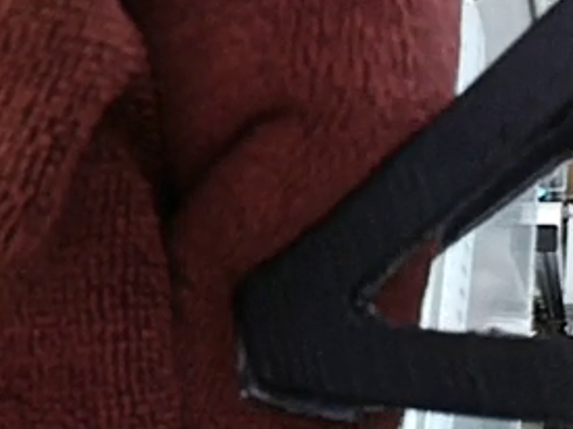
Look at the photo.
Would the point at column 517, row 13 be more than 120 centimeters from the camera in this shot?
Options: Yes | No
No
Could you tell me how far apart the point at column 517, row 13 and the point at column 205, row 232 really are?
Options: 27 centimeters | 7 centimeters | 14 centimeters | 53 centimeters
53 centimeters
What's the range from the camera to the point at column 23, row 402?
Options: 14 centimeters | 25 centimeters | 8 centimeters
8 centimeters
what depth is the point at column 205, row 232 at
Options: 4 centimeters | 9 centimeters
9 centimeters
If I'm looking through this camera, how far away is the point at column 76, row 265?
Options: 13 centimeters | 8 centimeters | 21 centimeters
8 centimeters
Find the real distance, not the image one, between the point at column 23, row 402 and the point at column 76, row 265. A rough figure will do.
2 centimeters
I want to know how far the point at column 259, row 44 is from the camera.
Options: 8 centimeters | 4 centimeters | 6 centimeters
8 centimeters
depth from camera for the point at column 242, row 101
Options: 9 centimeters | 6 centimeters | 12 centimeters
9 centimeters
